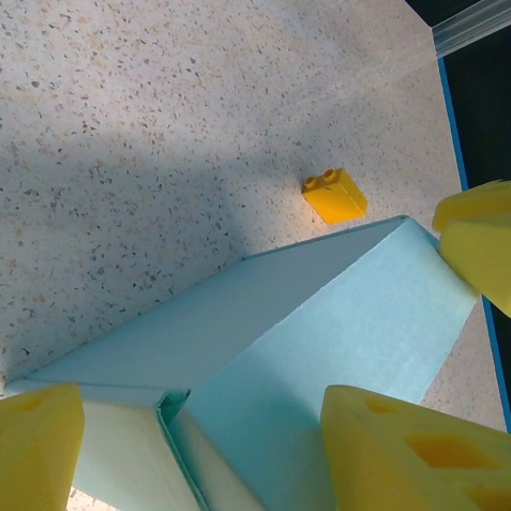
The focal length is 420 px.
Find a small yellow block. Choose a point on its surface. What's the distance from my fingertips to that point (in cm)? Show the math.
Where the fingertips would meet: at (200, 406), depth ~ 9.3 cm
Small yellow block: at (334, 195), depth ~ 30.2 cm
Forward = object depth - fingertip depth = 30.2 - 9.3 = 20.9 cm
Right of the fingertips ~ 10.0 cm
Down from the fingertips ~ -7.6 cm
Total distance = sqrt(forward**2 + right**2 + down**2) = sqrt(20.9**2 + 10.0**2 + (-7.6)**2) = 24.4 cm
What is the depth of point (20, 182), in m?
0.176
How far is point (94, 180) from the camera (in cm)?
20.0
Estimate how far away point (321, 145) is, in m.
0.347
